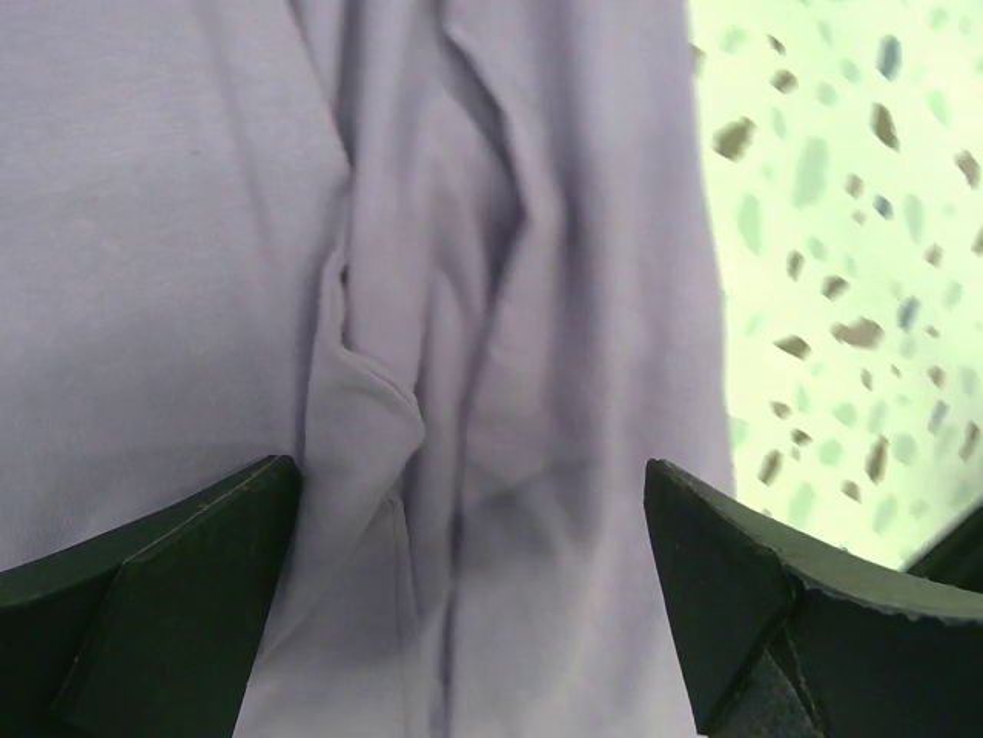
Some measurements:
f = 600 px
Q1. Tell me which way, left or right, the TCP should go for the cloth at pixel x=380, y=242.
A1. left

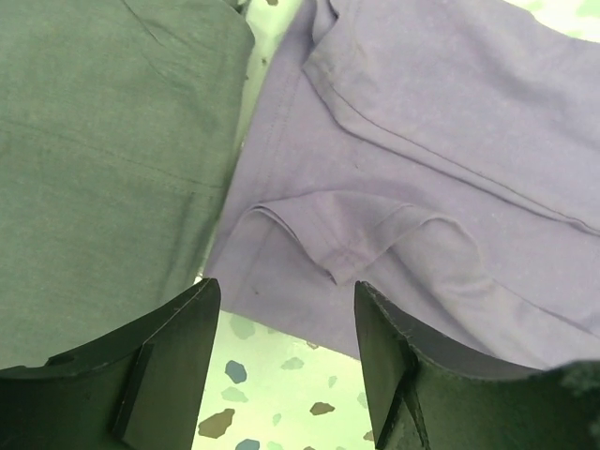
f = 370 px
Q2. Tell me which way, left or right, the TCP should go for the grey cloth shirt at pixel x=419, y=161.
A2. right

